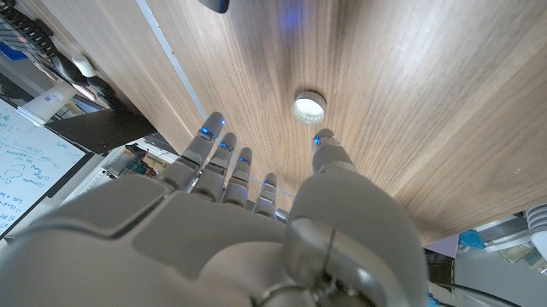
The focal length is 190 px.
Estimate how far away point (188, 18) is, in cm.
21.5
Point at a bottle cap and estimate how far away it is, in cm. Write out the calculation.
Location: (308, 107)
Edges: (292, 104), (326, 109)
Apparent size = √((326 - 292)² + (109 - 104)²) = 34 px
True size ≈ 3.9 cm
Distance = focal length × true size / apparent size = 190 × 3.9 / 34 = 21.8 cm
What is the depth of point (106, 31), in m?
0.31
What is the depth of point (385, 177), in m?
0.27
